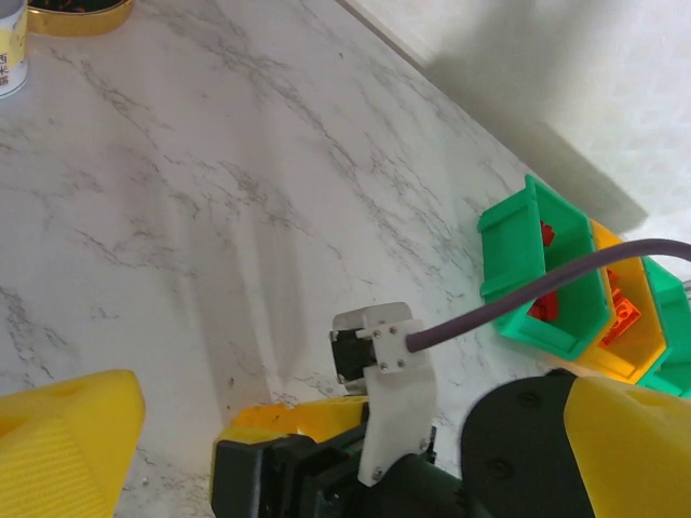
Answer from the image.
Input: Out of the spot at pixel (171, 389) and the spot at pixel (623, 144), which is closer in?
Output: The spot at pixel (171, 389).
Input: Out of the spot at pixel (431, 105) and the spot at pixel (103, 277), which is closer in?
Output: The spot at pixel (103, 277).
Input: Out of the spot at pixel (360, 213) and the spot at pixel (476, 195), which is closer in?
Output: The spot at pixel (360, 213).
